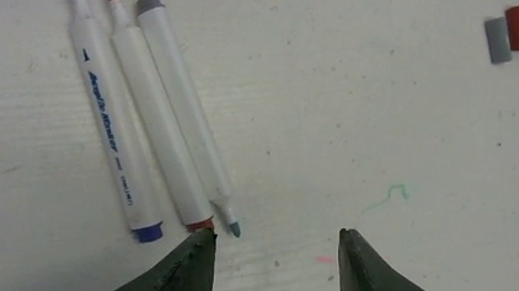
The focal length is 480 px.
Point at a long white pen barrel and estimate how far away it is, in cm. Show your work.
Pixel: (103, 85)
Opposite edges: (94, 113), (128, 102)
Apparent span = sqrt((128 - 94)^2 + (113 - 102)^2) = 36 px
Physical span ≈ 1.4 cm
Distance from the camera = focal length * physical span / apparent span = 480 * 1.4 / 36 = 18.7 cm
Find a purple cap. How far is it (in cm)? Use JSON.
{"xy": [150, 233], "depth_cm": 19.9}
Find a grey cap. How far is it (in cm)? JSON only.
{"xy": [148, 3], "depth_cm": 20.2}
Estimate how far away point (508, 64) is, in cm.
33.7
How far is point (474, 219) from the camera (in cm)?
31.0
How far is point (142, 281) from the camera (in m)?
0.098
